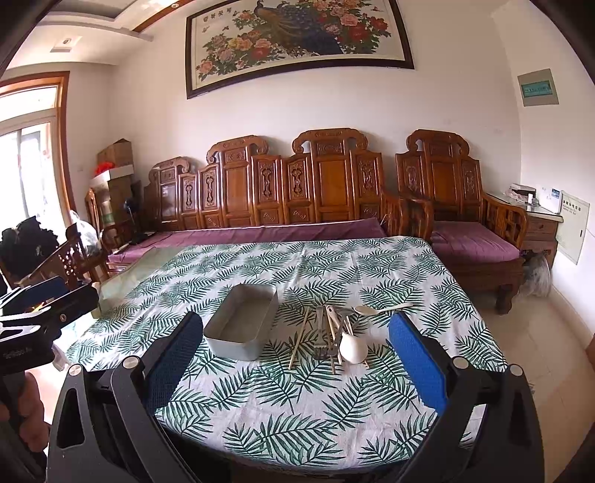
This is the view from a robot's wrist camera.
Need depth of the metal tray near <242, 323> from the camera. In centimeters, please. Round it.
52 cm.

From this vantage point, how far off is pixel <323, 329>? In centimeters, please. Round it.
48 cm.

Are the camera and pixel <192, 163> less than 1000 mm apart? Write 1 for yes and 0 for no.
0

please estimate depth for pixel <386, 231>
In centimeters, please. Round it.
127 cm.

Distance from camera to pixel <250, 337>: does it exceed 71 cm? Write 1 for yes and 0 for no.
0

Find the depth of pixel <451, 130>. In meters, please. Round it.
1.22 m.

